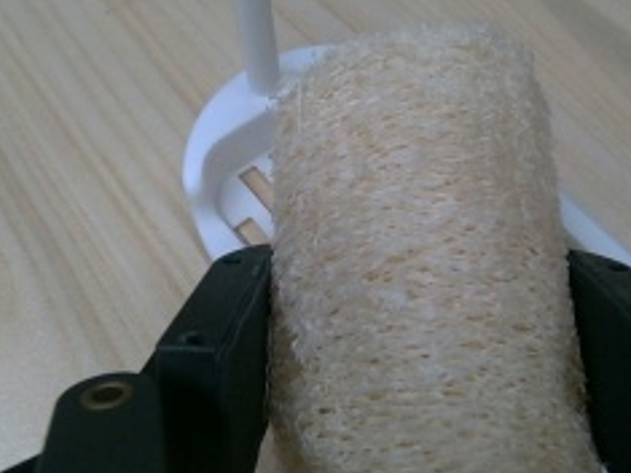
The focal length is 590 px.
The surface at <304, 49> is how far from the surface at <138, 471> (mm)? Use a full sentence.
The estimated distance from the surface at <304, 49> to the surface at <138, 471> is 104 mm.
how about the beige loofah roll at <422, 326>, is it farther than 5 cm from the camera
Yes.
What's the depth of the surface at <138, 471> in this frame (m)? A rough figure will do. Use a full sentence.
In this image, the depth of the surface at <138, 471> is roughly 0.05 m.
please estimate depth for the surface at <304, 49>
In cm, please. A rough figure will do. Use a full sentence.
The camera sees the surface at <304, 49> at a depth of 13 cm.
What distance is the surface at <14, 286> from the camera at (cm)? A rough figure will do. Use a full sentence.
From the lens, the surface at <14, 286> is about 14 cm away.
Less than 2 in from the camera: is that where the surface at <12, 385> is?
No.
